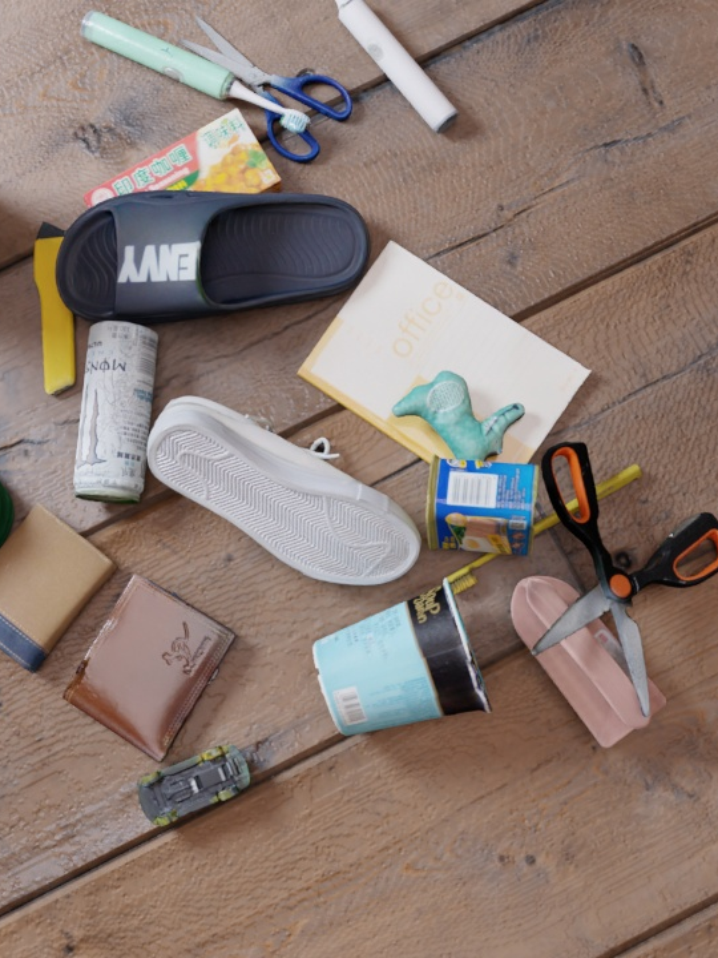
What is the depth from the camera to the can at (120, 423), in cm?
101.6
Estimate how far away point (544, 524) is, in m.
1.010
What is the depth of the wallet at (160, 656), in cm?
100.0
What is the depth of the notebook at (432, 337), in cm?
104.1
